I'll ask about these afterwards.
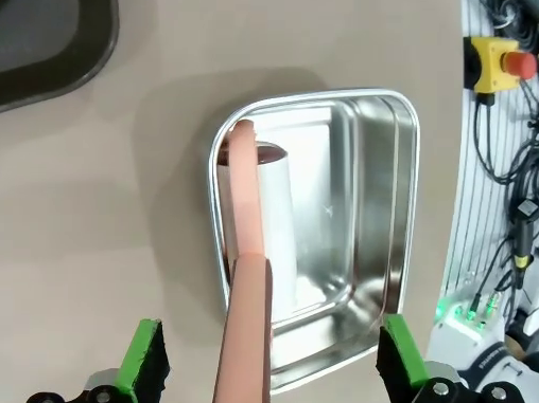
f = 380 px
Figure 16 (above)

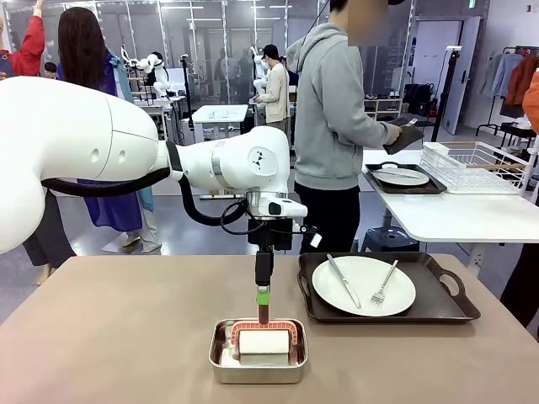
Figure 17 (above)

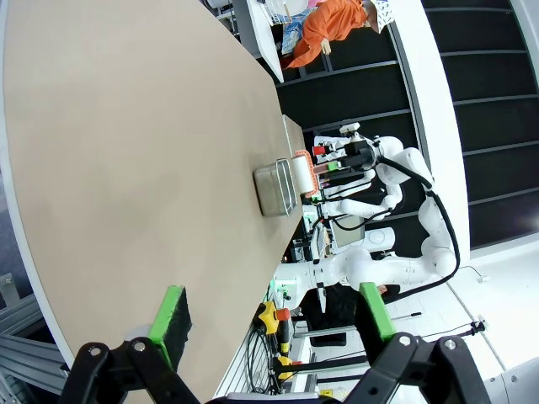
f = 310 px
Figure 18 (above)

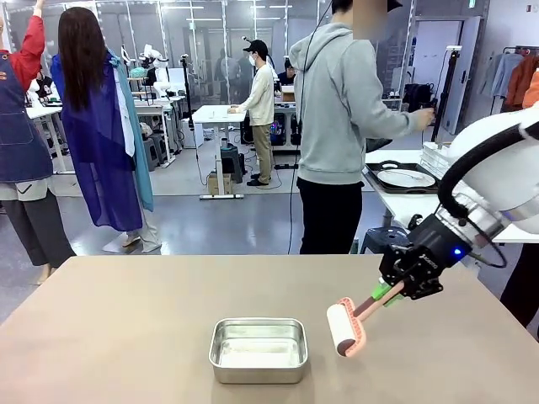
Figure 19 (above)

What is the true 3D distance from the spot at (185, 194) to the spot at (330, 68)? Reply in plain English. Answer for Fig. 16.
~12.4cm

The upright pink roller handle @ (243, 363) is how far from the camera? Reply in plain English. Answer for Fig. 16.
About 11.8cm from the camera.

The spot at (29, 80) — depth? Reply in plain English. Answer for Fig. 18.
The depth is 15.2cm.

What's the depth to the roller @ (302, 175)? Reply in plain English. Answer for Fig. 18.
Roughly 83.5cm from the viewpoint.

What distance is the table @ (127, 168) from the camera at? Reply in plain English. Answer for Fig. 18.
It's 25.9cm away.

